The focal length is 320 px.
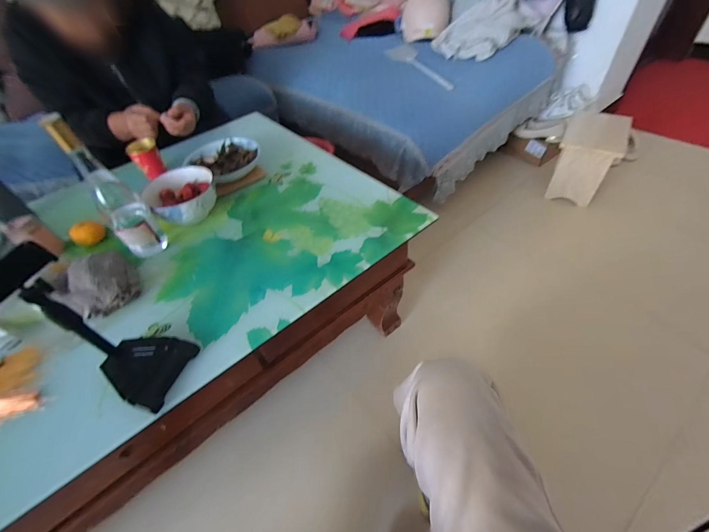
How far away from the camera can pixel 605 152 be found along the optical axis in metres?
1.103

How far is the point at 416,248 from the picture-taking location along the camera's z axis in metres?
1.144

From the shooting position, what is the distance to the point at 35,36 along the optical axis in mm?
834

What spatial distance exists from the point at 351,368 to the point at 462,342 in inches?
16.81

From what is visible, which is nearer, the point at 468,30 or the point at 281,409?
the point at 281,409

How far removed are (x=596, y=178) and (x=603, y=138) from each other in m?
0.163

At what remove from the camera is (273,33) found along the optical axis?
1.683 metres

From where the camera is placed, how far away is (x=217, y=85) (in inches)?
46.25

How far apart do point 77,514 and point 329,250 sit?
58.4cm

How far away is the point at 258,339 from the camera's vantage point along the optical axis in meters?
0.515

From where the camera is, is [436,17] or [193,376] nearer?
[193,376]

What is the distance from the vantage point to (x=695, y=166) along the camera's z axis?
1.368 m

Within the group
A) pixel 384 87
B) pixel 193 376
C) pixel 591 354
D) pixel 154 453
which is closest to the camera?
pixel 193 376

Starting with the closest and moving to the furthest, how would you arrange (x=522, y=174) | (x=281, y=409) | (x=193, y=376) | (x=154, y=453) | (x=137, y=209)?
(x=193, y=376), (x=154, y=453), (x=137, y=209), (x=281, y=409), (x=522, y=174)

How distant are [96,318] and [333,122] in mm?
1053

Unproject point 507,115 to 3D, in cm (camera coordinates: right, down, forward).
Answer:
(60.7, -60.0, 127.5)

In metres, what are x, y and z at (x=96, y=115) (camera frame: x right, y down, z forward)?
(-0.789, -0.461, 0.982)

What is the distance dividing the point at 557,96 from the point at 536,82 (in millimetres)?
259

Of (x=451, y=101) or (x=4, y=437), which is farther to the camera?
(x=451, y=101)

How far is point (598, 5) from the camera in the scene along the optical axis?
1297mm

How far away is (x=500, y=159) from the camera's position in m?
1.402

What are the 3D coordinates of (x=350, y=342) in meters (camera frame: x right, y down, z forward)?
(-0.013, 0.248, 1.038)

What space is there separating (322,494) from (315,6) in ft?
8.266
